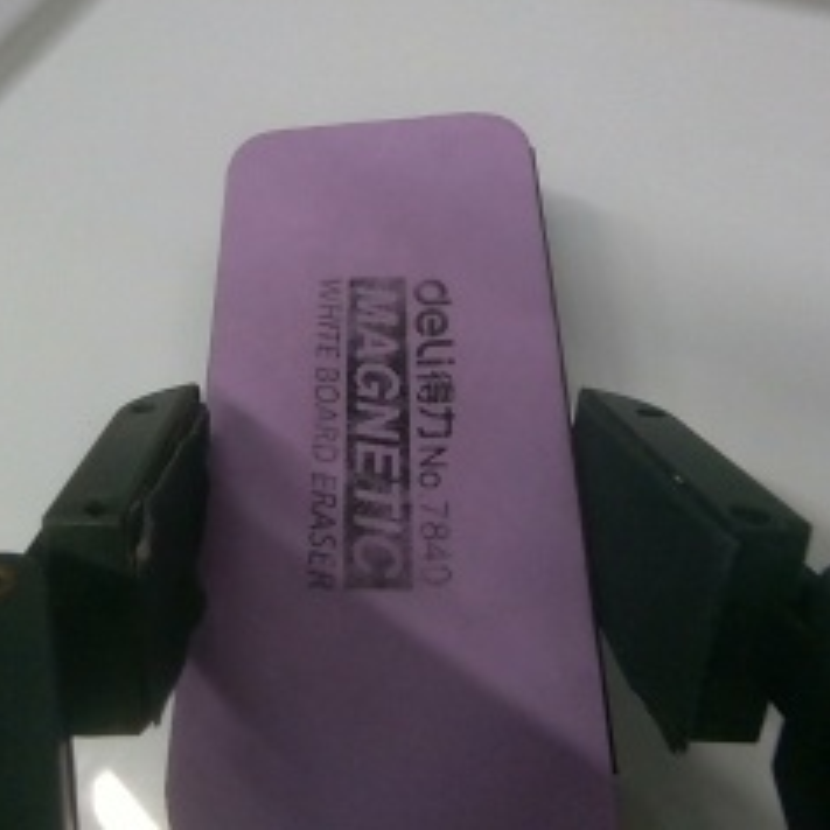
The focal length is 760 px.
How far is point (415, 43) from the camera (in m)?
0.18
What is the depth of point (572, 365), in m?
0.13
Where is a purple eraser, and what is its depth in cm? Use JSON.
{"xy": [390, 709], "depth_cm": 7.6}
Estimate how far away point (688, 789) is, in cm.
9.9
